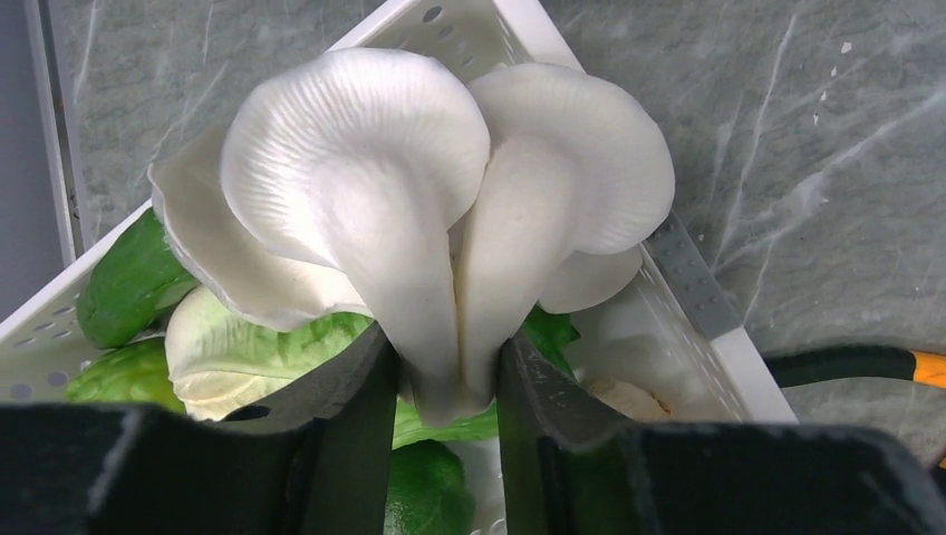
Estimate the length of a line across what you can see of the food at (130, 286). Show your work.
Physical size ~ 3.0 cm
Edge pixels: (102, 256), (158, 317)
Size in pixels = sqrt((158 - 102)**2 + (317 - 256)**2) = 83 px
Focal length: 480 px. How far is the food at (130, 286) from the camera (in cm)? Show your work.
Depth = focal length * physical size / size in pixels = 480 * 3.0 / 83 = 17.3 cm
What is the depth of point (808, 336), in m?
0.215
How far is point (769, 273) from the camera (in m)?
0.215
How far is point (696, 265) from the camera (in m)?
0.142
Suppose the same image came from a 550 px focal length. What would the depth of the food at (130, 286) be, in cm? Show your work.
Depth = focal length * physical size / size in pixels = 550 * 3.0 / 83 = 19.9 cm
